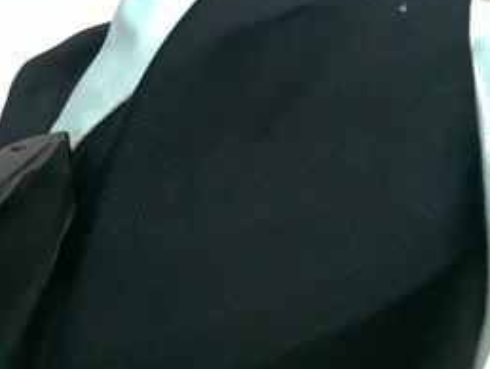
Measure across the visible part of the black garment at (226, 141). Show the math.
Real size: about 9.0 cm
Endpoints: (84, 141), (477, 141)
Apparent size = 477 - 84 = 393 px
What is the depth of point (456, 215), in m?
0.086
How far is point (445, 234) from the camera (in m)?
0.084
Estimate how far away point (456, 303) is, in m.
0.084
